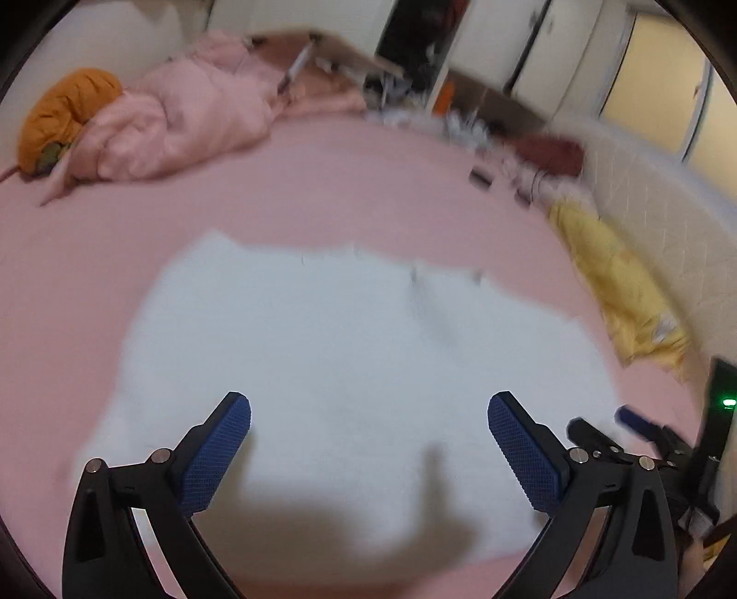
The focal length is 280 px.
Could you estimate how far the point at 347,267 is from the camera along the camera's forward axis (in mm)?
276

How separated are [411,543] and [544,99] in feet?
5.724

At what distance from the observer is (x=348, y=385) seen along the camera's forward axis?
193 mm

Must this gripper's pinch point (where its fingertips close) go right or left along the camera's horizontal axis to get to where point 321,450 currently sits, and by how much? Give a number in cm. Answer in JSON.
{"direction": "left", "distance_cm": 2.8}

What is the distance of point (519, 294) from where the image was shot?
372 mm

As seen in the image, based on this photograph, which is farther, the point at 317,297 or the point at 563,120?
the point at 563,120

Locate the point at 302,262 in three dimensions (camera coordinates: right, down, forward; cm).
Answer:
(-6.3, -4.7, 26.4)

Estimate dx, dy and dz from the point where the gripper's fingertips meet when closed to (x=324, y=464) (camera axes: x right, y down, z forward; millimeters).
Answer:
(-26, 56, 20)

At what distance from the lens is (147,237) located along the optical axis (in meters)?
0.239

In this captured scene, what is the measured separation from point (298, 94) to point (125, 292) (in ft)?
2.628

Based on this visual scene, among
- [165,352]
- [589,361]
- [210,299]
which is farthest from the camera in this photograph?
[589,361]

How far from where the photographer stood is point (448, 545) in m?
0.130

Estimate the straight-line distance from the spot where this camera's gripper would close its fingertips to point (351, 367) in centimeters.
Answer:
7.5

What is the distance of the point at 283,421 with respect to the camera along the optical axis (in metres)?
0.161

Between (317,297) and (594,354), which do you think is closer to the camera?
(317,297)

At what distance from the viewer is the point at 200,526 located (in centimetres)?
10.2

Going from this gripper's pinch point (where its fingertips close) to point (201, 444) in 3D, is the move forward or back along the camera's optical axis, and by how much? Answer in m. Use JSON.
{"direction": "back", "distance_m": 0.059}

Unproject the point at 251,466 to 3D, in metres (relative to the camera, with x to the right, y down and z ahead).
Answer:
(-0.067, 0.089, 0.136)

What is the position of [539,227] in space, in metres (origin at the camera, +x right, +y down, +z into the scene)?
(0.457, -0.225, 0.637)

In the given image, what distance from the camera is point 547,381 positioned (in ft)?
0.829

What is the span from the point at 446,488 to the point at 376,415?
2.81 inches

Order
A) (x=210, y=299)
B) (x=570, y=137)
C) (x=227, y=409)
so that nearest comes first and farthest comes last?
1. (x=227, y=409)
2. (x=210, y=299)
3. (x=570, y=137)

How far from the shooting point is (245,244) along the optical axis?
27.7 cm

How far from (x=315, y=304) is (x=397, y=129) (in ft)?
3.231

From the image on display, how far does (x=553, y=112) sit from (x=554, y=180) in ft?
2.268

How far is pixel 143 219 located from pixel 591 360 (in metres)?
0.619

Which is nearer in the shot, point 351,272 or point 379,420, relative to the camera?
point 379,420
